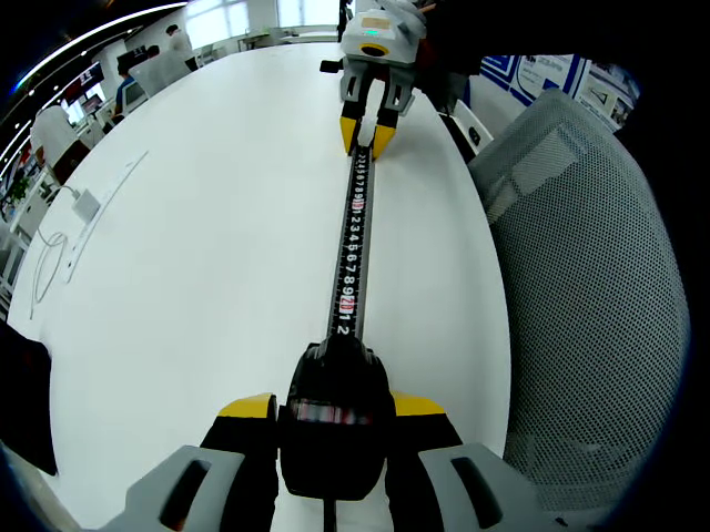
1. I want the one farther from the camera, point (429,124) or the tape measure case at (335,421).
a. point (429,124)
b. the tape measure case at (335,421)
a
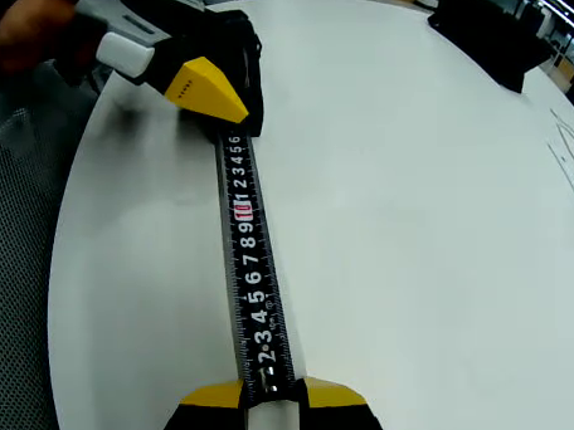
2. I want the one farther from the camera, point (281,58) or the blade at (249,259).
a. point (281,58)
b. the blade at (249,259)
a
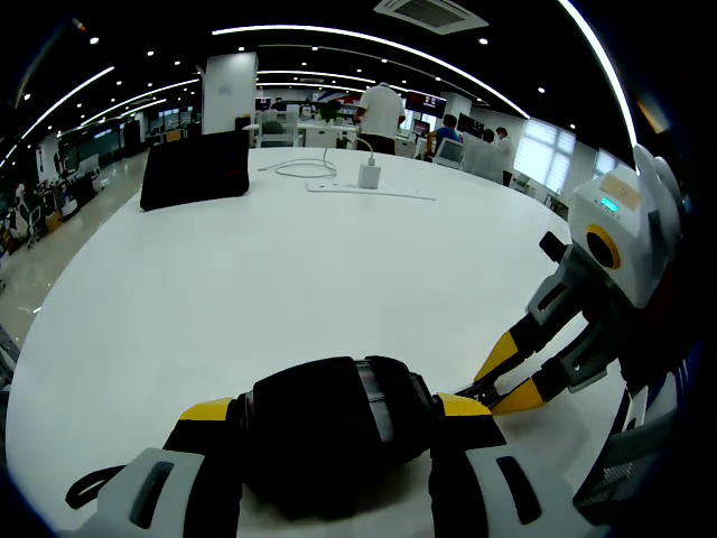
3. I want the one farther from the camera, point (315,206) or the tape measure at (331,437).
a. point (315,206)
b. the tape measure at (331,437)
a
